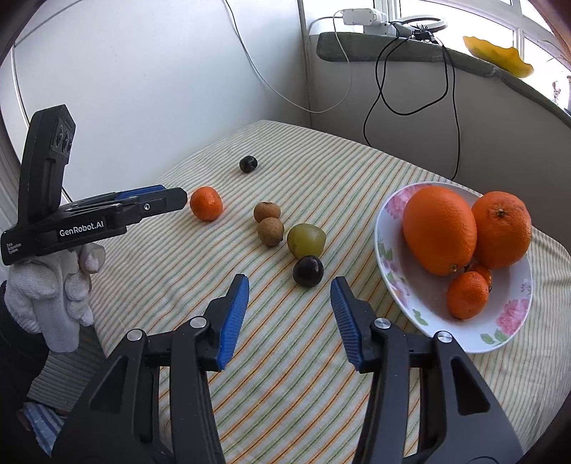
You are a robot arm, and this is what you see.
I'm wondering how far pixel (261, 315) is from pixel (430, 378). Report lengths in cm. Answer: ~13.0 centimetres
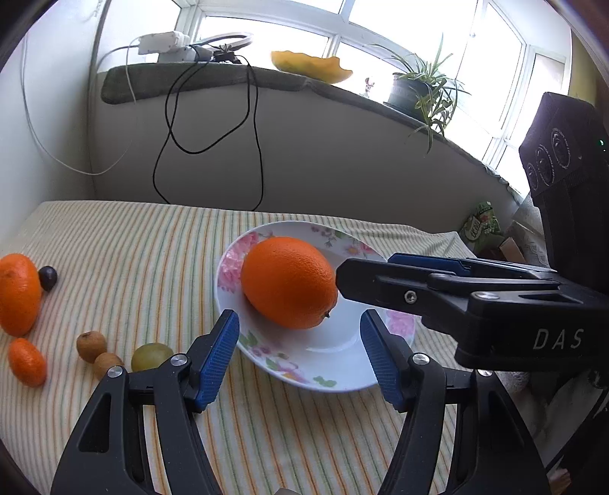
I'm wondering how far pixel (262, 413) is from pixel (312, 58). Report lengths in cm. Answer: ~53.8 centimetres
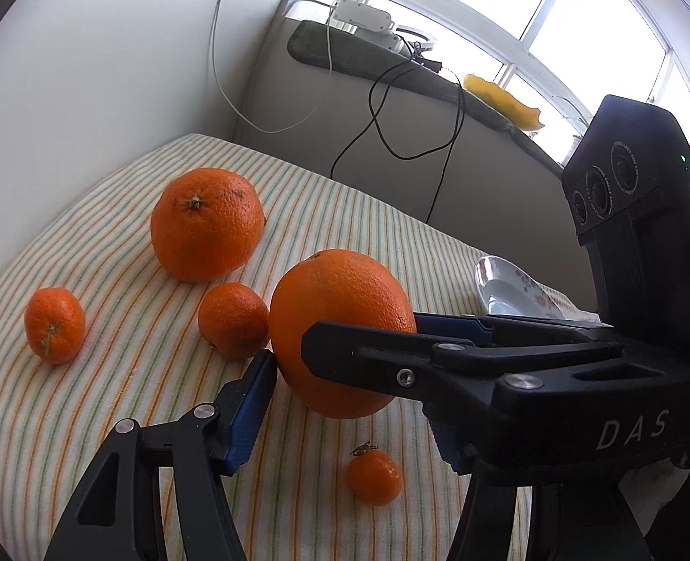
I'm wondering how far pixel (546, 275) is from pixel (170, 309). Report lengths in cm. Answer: ~81.0 centimetres
